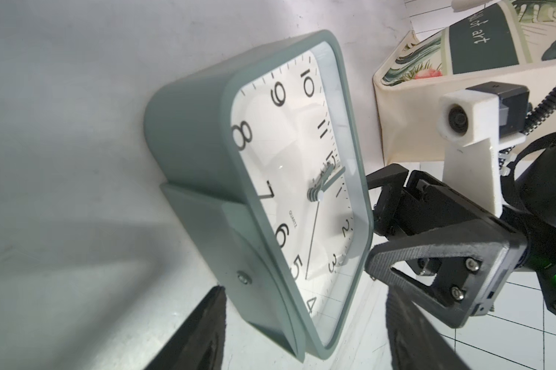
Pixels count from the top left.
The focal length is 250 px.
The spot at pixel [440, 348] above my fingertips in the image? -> No.
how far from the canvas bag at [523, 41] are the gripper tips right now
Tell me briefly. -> Around 0.347 m to the canvas bag.
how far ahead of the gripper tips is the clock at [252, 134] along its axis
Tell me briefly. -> 0.019 m along the approach axis.
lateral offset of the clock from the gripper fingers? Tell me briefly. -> My estimate is 0.017 m left.
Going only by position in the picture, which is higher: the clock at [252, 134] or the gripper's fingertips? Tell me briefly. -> In the picture, the clock at [252, 134] appears higher than the gripper's fingertips.
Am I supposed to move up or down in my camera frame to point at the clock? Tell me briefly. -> Camera frame says up.
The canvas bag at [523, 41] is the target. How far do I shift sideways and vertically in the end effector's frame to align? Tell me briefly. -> Move 0.245 m right and 0.070 m up.
